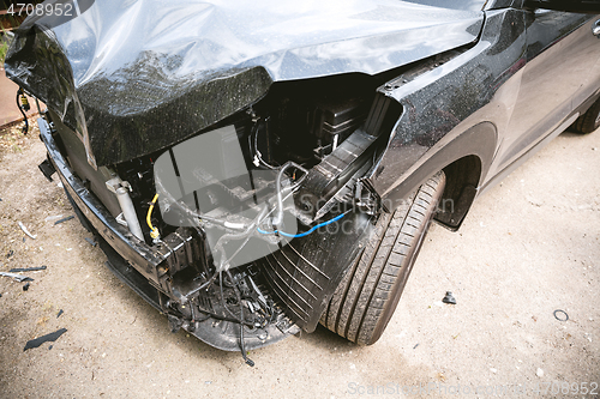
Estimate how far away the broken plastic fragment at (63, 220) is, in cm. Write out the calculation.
Endpoints: (54, 223), (74, 215)
Physical size ≈ 15.5 cm
Size in the image = √((74 - 54)² + (223 - 215)²) = 22 px
Focal length ≈ 350 px
Depth = focal length × physical size / size in the image = 350 × 15.5 / 22 = 246.6 cm
